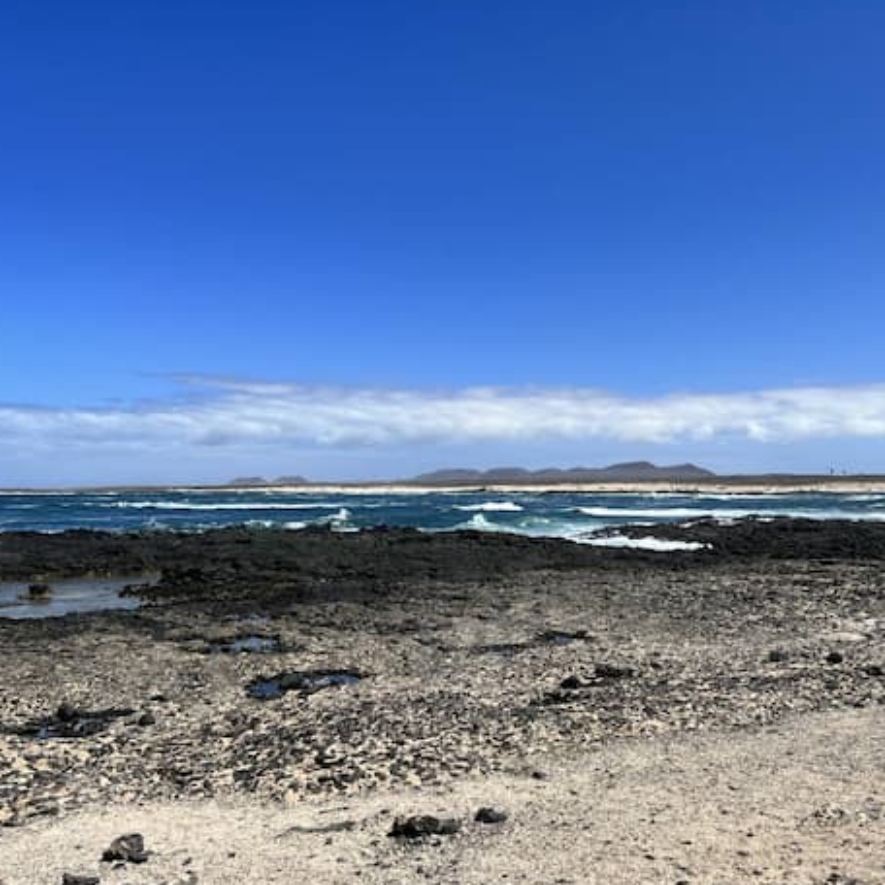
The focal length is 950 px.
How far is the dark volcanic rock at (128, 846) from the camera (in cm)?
697.5
